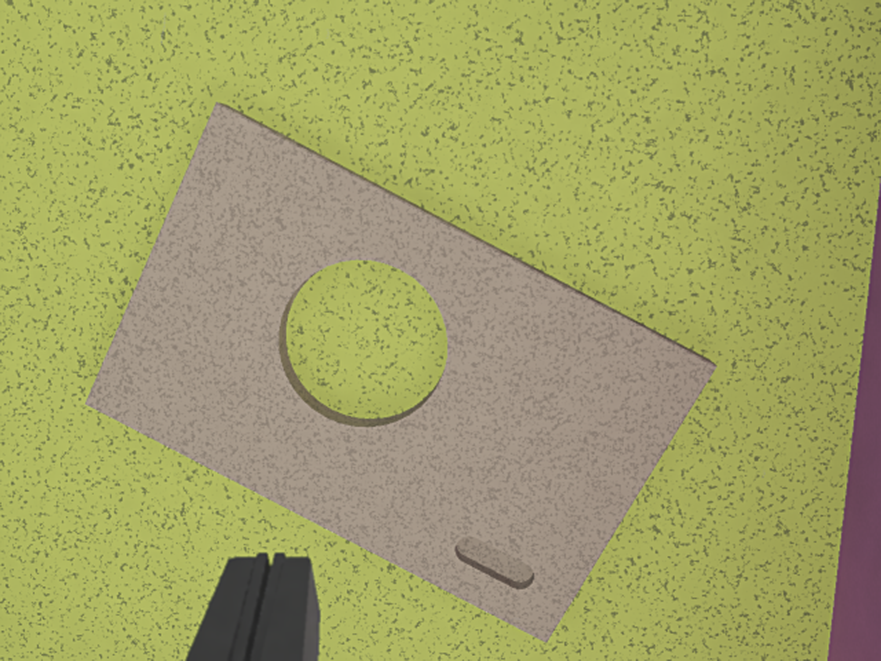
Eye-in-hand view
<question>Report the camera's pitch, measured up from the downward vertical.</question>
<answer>about 12 deg</answer>
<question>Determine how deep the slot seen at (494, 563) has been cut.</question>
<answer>about 0.5cm</answer>
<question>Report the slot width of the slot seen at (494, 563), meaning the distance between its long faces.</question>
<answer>about 0.9cm</answer>
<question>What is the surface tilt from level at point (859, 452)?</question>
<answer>about 90 deg</answer>
